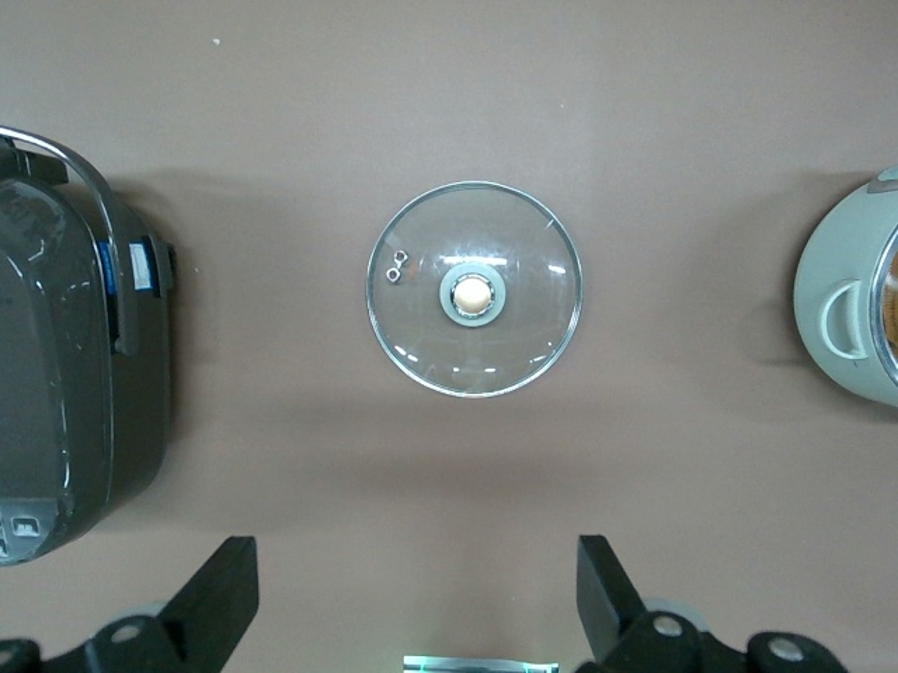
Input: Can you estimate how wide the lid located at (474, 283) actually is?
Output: About 9.4 in.
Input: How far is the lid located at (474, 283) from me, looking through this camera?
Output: About 22.8 in.
